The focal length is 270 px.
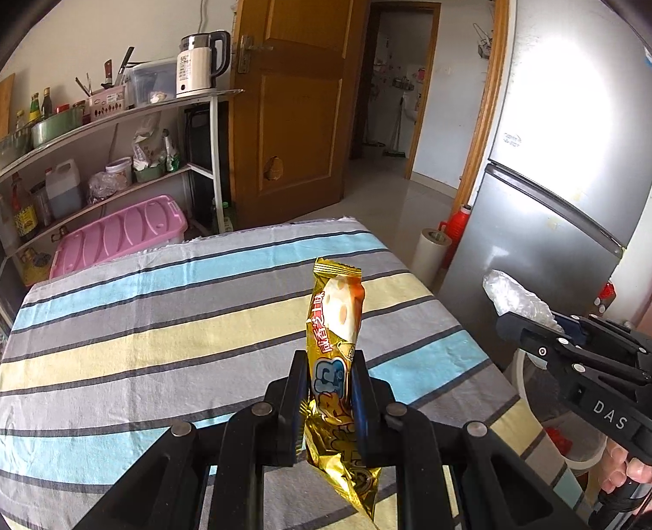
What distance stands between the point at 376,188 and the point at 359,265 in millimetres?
1907

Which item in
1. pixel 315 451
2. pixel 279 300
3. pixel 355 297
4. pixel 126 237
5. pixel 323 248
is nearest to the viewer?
pixel 315 451

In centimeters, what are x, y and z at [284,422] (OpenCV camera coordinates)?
(-1.3, 4.7, 7.0)

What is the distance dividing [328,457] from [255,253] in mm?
279

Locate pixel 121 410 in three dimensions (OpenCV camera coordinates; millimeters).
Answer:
(-171, 114, 144)

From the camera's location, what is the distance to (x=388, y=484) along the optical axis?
0.132m

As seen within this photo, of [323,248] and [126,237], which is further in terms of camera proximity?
[126,237]

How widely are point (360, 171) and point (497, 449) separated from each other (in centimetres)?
260.7

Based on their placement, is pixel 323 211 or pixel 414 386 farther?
pixel 323 211

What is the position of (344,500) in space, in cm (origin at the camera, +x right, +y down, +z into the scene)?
(1.1, 15.2, 12.1)

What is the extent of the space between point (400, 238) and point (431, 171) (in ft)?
4.224

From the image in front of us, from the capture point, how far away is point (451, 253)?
1040 millimetres

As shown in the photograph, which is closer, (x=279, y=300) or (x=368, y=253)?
(x=279, y=300)

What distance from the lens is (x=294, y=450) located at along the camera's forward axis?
2.39 inches

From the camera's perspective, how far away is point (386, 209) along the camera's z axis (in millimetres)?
1760

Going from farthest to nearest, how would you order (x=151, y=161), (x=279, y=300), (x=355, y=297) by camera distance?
(x=151, y=161) → (x=279, y=300) → (x=355, y=297)

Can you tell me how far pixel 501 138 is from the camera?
53.3 cm

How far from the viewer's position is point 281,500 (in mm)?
119

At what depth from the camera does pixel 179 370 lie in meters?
0.188

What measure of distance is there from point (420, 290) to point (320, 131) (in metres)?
1.262

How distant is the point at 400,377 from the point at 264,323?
134 mm

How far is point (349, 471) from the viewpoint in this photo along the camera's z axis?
7.7 centimetres

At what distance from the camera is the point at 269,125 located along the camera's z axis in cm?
107.0
